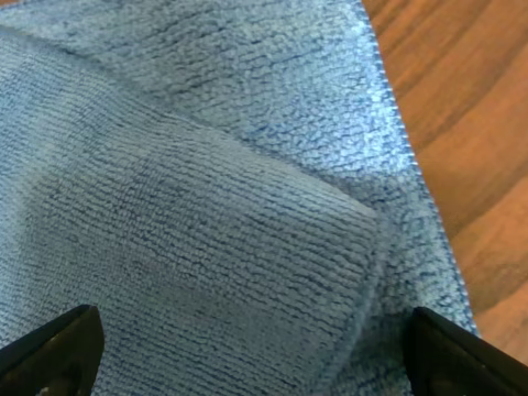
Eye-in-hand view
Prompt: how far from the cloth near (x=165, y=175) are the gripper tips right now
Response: 4.8 cm

